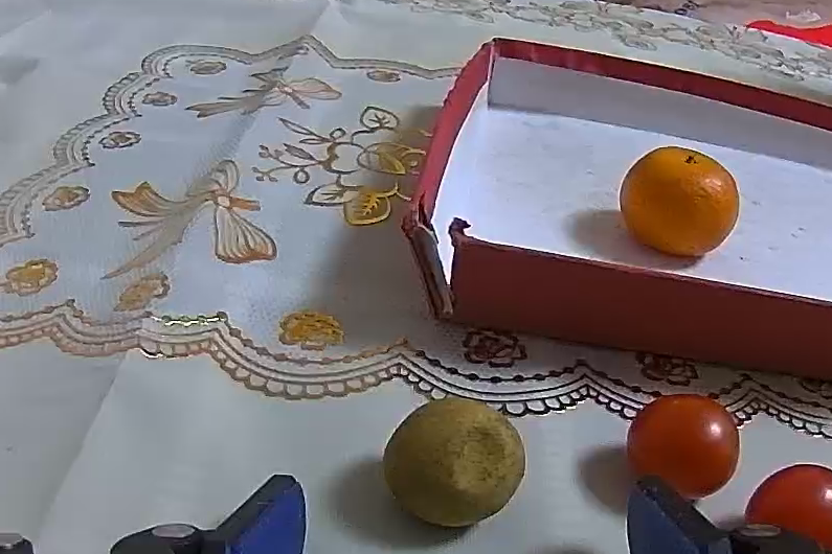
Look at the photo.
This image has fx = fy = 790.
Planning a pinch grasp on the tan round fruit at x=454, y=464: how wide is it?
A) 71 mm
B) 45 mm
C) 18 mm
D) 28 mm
D
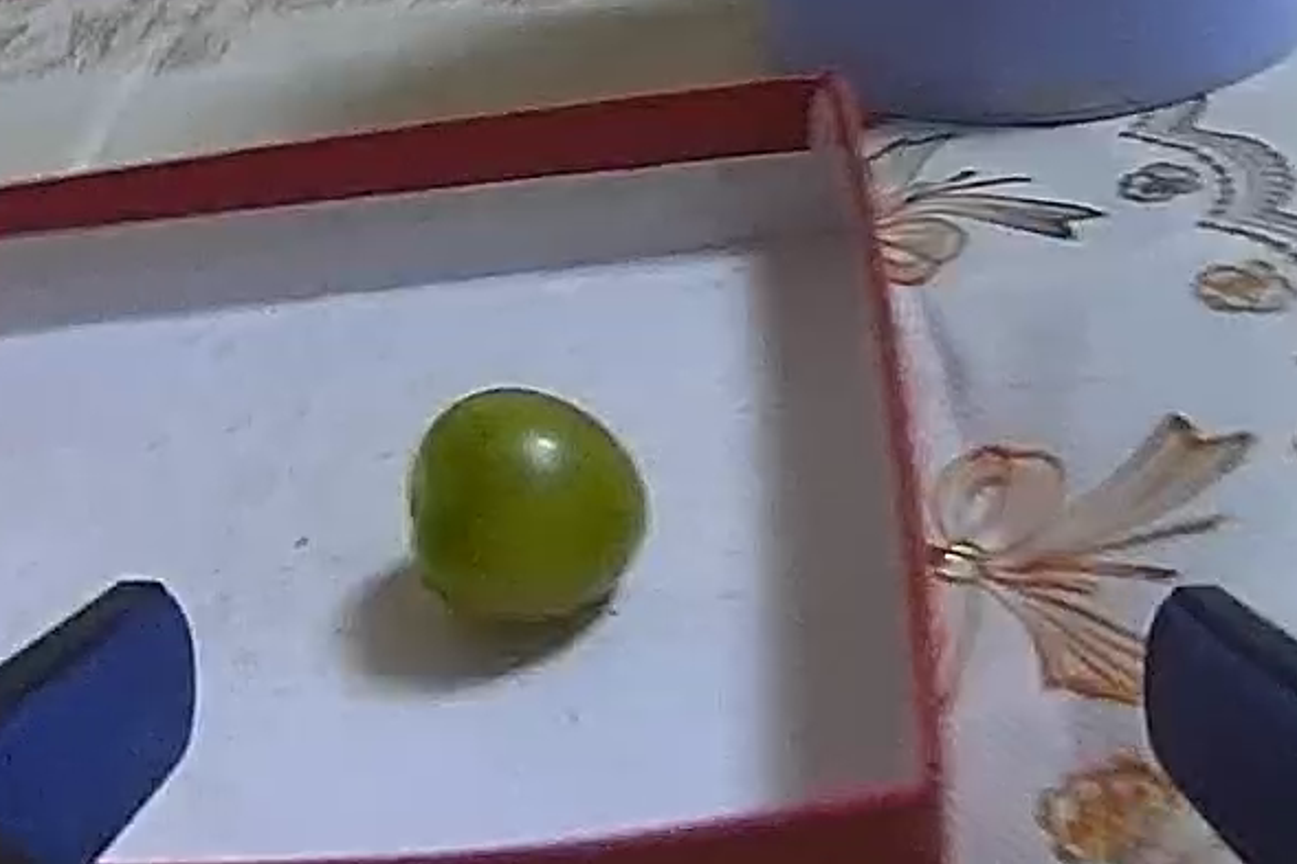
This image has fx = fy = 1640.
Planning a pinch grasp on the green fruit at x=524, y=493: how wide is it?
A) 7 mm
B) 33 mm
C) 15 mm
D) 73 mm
B
